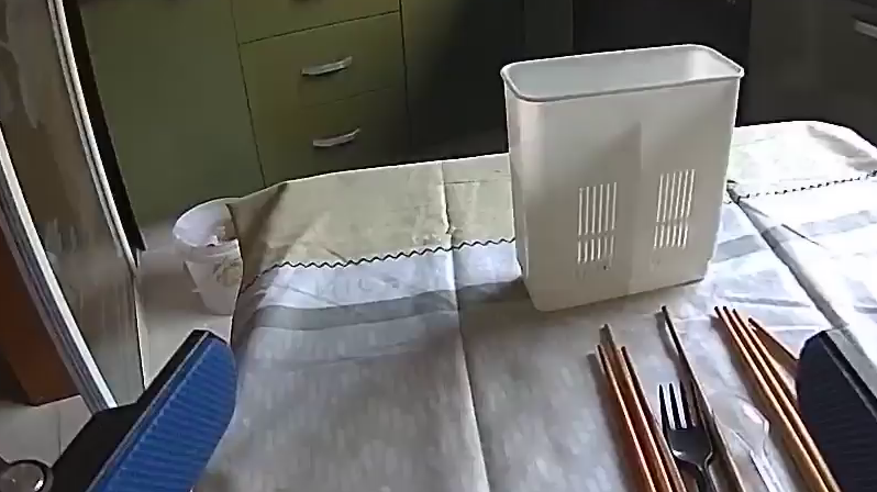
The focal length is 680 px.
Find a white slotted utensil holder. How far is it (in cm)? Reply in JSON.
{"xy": [622, 176], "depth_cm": 40.4}
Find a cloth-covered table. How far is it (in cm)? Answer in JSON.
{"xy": [356, 476], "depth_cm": 32.4}
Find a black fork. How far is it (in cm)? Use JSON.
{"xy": [702, 487], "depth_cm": 30.6}
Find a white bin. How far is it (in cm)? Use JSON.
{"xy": [213, 256], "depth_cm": 141.5}
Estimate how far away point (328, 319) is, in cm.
44.0
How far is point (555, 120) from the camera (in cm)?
37.6
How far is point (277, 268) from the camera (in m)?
0.487
